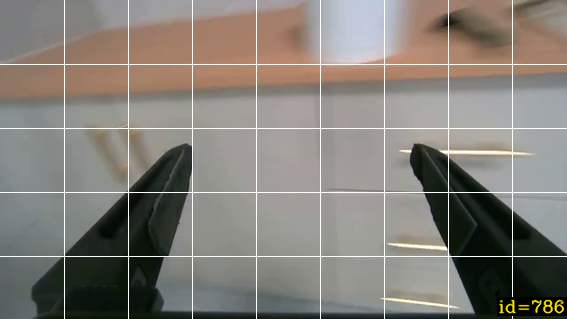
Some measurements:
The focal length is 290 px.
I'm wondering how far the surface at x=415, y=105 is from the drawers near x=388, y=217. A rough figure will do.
About 0.25 m.
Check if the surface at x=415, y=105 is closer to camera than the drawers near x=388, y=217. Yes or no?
Yes.
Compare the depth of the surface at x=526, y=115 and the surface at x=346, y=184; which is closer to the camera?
The surface at x=526, y=115.
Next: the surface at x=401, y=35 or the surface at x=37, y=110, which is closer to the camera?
The surface at x=401, y=35.
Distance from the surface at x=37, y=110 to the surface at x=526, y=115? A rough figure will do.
About 0.86 m.
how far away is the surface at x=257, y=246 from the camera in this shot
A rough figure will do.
About 0.73 m.
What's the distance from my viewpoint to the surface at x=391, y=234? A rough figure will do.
About 0.60 m.
